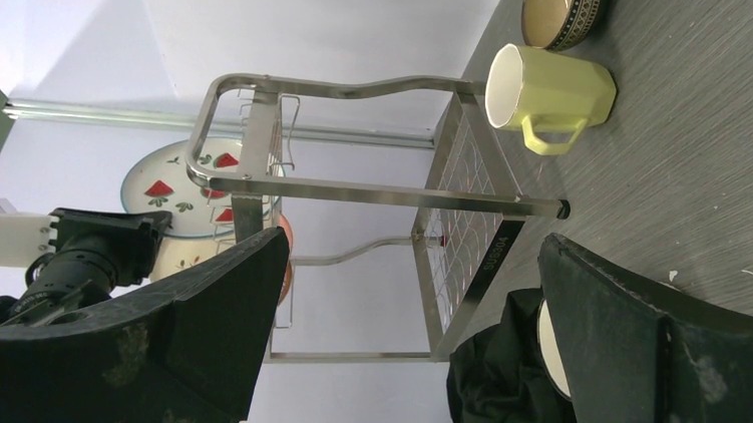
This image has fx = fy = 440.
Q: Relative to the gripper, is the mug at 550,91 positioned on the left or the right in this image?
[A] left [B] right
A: [B] right
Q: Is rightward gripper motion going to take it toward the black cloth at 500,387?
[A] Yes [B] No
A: [A] Yes
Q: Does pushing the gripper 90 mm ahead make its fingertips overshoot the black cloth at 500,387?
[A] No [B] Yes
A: [B] Yes
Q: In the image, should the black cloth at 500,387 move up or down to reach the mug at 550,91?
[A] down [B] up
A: [B] up
